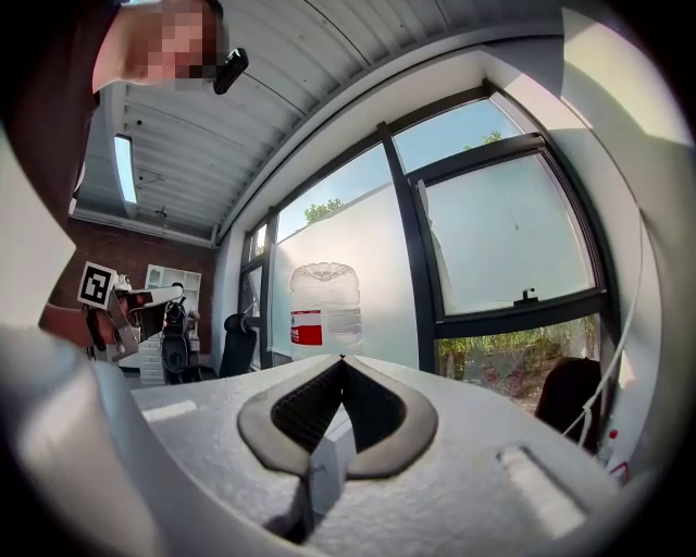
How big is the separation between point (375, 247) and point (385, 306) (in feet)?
1.222

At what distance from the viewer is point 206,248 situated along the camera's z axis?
111.00 inches

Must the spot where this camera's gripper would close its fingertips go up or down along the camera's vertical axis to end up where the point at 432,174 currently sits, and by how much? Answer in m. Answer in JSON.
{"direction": "up", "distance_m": 0.622}

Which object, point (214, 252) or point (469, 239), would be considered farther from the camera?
point (214, 252)

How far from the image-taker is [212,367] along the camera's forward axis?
251.5 centimetres

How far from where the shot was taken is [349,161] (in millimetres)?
1304

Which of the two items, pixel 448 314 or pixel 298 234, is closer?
pixel 448 314

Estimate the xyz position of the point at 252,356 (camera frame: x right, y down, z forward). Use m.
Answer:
(-0.695, 0.597, 1.074)

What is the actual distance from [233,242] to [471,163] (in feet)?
10.257

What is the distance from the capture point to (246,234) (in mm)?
2616

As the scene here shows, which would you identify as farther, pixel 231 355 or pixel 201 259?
pixel 201 259

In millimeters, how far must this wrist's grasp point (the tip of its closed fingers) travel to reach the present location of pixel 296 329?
402

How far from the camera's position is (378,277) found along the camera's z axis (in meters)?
0.977

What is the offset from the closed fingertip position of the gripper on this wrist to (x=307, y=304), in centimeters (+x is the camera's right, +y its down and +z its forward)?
(-10.2, 2.4, 35.4)

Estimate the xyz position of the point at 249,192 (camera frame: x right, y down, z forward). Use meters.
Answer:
(-1.237, -1.105, 1.813)

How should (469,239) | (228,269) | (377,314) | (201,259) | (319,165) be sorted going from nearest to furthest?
1. (469,239)
2. (377,314)
3. (319,165)
4. (228,269)
5. (201,259)

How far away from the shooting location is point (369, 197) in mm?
1108

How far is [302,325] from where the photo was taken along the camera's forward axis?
45.4cm

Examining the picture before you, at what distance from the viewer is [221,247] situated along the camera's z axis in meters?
2.842

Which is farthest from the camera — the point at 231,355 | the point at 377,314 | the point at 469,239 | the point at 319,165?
the point at 319,165

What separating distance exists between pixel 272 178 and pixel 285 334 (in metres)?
1.675

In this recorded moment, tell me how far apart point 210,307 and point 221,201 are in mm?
2043

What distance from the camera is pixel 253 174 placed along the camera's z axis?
175.6 centimetres

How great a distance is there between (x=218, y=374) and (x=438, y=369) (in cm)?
335.6

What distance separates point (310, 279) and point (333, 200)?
1.107 metres

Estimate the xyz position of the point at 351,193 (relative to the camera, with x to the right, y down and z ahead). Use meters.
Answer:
(0.054, -0.673, 1.226)

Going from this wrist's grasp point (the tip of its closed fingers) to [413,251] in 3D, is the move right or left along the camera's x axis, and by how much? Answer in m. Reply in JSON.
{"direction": "right", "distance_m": 0.351}
